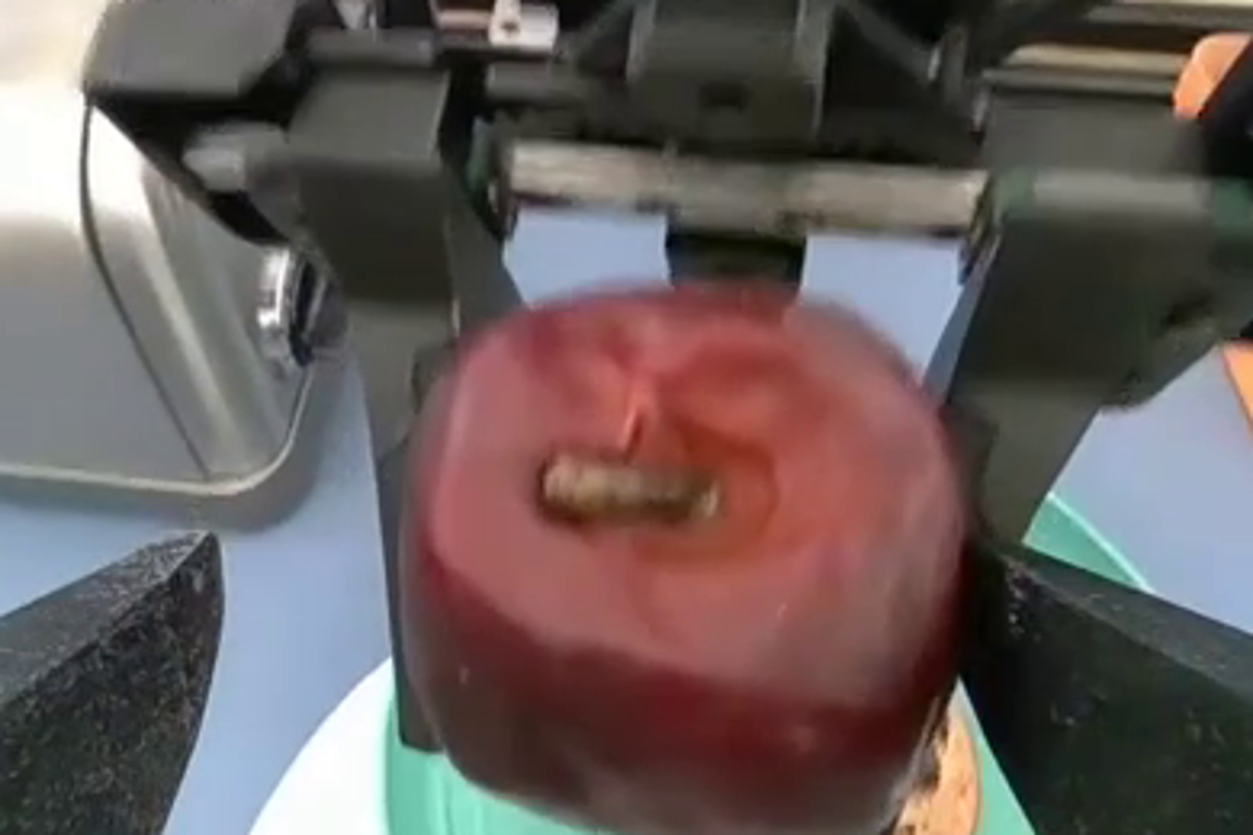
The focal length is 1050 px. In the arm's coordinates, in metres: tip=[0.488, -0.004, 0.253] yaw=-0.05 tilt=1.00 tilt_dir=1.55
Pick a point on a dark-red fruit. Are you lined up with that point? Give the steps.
Dark-red fruit: pixel (682, 531)
Spot straight below the gripper: (600, 593)
Error right in the image ≈ 0.007 m
Error up in the image ≈ 0.000 m
Image right, in the arm's axes = (cos(yaw), sin(yaw)) = (cos(-0.05), sin(-0.05)) = (0.999, -0.050)
Image up, in the arm's axes = (-sin(yaw), cos(yaw)) = (0.050, 0.999)
Move = error right * image right + error up * image up = 0.007 * (0.999, -0.050) + 0.000 * (0.050, 0.999) = (0.007, 0.000) m
Target = tip + move = (0.488, -0.004) + (0.007, 0.000) = (0.495, -0.004) m
Distance to move = sqrt(0.007^2 + 0.000^2) = 0.007 m
Lined up (within 0.02 m)? 0.007 < 0.02, so yes
